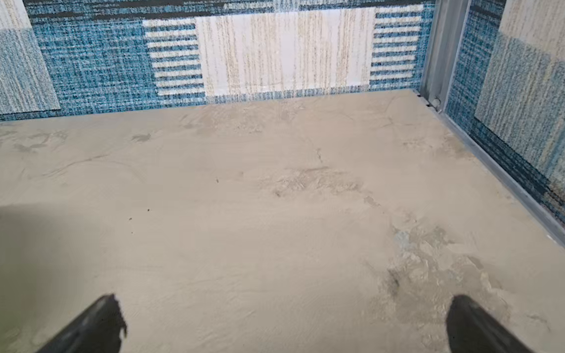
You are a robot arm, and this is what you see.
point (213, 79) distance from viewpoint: 492 mm
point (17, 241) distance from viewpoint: 294 mm
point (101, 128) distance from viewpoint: 426 mm
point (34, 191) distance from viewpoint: 342 mm
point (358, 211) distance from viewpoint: 312 mm
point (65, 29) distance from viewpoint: 430 mm
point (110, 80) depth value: 476 mm
